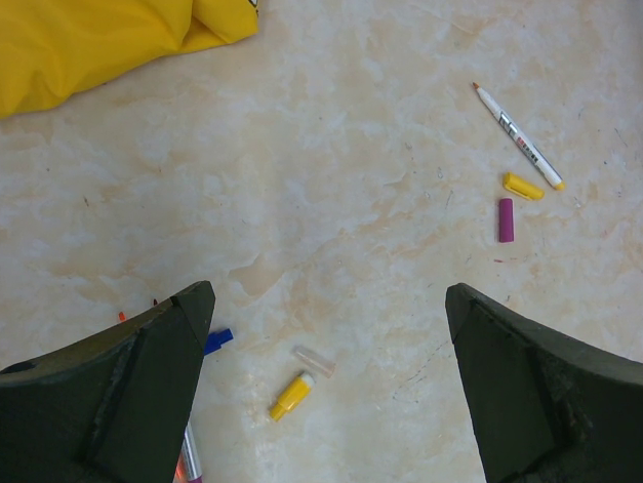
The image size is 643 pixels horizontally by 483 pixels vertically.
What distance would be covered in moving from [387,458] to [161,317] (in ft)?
0.919

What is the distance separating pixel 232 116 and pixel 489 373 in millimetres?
282

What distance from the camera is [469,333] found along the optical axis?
0.409 ft

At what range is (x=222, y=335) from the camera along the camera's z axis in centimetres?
29.5

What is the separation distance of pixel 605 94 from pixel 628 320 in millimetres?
240

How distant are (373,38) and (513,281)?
0.259 metres

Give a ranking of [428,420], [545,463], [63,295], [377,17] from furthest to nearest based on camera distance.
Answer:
[377,17], [428,420], [63,295], [545,463]

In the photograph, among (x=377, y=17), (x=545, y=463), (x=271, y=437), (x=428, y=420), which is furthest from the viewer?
(x=377, y=17)

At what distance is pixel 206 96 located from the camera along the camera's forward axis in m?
0.322

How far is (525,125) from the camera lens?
1.291 feet

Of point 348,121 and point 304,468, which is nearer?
point 304,468

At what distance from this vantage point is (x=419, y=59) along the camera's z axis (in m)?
0.374

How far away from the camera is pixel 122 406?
0.087 metres

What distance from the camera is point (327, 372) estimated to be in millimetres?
317

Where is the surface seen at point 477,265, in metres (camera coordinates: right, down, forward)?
(0.142, 0.021, 0.361)

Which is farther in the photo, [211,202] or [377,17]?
[377,17]

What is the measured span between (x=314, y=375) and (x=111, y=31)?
0.288 metres

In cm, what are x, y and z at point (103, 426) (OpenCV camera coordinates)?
(-4.3, 3.7, 7.9)

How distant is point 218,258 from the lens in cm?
30.9

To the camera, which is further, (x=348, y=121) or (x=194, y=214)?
(x=348, y=121)

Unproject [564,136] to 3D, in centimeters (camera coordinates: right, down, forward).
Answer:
(24.9, -10.7, 40.3)

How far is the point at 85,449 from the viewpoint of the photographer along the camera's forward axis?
7.4cm

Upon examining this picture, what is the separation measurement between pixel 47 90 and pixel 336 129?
0.212 metres
